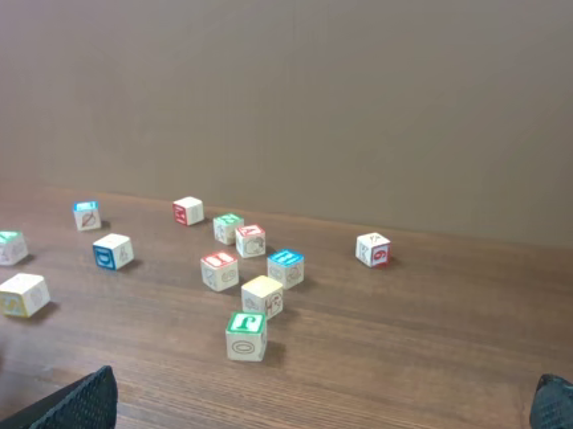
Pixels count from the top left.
What distance along the pointing axis separates the jaws from the yellow-faced cube @ (24, 291), in millimeters? Answer in JSON. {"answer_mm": 271}
You're trying to reach the red-faced cube @ (372, 244). Move left or right? Answer in JSON. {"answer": "right"}
teleop check: sideways distance from claw to the yellow-faced cube @ (24, 291), in millimeters? Answer in JSON. Use signs: + is left. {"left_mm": 285}
Forward gap along the tool axis between gripper tips and the red-faced cube @ (372, 244), in millimeters? Answer in JSON. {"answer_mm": 395}
